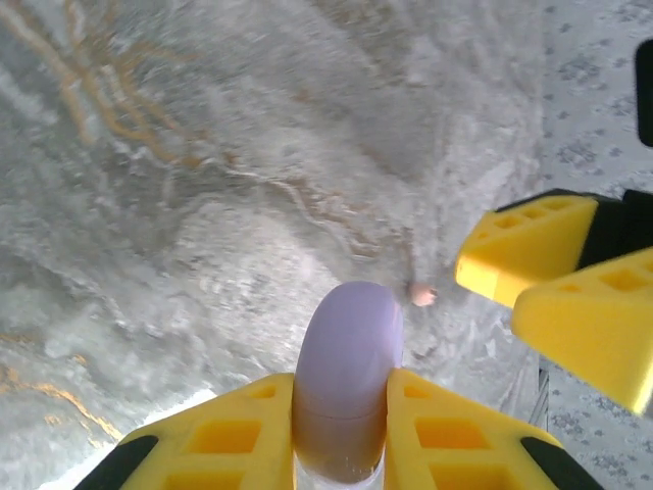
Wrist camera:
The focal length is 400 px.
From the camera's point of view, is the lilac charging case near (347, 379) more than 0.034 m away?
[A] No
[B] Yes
[B]
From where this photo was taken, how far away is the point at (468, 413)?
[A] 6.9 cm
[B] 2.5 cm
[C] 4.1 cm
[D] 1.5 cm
[A]
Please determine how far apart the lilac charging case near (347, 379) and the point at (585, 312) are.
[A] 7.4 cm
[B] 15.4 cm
[A]
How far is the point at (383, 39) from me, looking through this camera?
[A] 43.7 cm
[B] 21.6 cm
[B]
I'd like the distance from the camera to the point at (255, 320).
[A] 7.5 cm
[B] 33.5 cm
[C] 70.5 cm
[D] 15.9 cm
[D]
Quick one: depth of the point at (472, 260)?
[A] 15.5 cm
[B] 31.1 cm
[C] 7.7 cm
[A]
